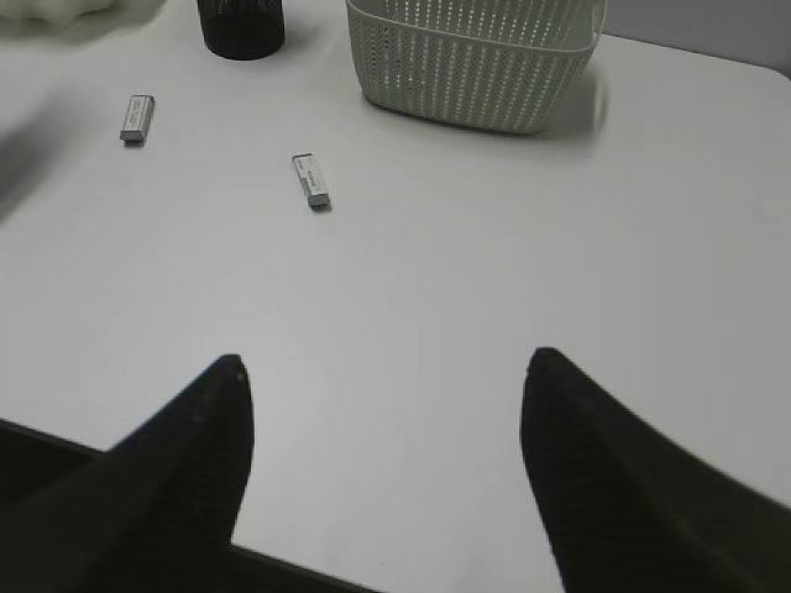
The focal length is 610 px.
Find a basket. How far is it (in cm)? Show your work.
Pixel: (490, 64)
Opposite edges: (355, 66), (583, 66)
Size in the image = 583 - 355 = 228 px
Real size ≈ 18.6 cm
Depth = focal length · real size / size in the image = 610 · 18.6 / 228 = 49.8 cm
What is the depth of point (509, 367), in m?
0.39
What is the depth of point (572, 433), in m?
0.10
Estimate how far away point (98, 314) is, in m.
0.39
